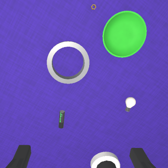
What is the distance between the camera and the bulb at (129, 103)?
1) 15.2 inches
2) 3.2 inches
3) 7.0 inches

1)

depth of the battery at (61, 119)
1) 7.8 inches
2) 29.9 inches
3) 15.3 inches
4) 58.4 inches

3)

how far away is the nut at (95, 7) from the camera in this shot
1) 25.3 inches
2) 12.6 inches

2)

